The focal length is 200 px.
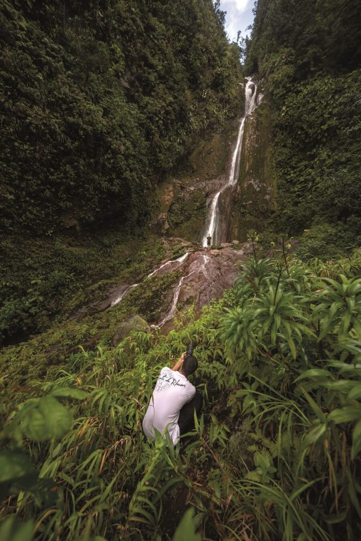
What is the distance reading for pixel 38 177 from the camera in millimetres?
6863

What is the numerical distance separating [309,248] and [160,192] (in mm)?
8759

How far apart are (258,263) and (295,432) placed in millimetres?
1413

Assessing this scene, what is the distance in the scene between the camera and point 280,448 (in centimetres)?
125

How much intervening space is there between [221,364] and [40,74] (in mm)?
9538

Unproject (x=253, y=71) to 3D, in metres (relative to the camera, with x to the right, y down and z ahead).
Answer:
(6.86, -18.64, 18.67)

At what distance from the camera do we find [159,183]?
11.8 meters

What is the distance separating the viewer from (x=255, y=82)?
16438 millimetres

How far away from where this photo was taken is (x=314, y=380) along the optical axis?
1.21 m

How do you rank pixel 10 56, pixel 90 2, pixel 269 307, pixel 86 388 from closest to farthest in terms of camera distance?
pixel 269 307, pixel 86 388, pixel 10 56, pixel 90 2

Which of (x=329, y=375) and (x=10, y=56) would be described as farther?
(x=10, y=56)

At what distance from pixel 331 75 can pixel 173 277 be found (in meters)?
11.7

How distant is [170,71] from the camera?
11.4m

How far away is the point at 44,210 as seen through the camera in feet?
23.7

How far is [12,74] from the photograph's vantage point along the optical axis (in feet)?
18.9

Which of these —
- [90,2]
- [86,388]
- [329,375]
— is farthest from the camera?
[90,2]

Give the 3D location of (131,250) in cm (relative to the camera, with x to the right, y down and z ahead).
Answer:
(-244, -101, 991)

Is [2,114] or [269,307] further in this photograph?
[2,114]

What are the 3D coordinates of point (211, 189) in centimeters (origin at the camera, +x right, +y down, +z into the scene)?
(205, -544, 1340)

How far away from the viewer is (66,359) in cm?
400

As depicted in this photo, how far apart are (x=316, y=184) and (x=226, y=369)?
9745mm

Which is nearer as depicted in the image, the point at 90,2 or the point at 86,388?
the point at 86,388

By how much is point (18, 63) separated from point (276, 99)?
1214cm
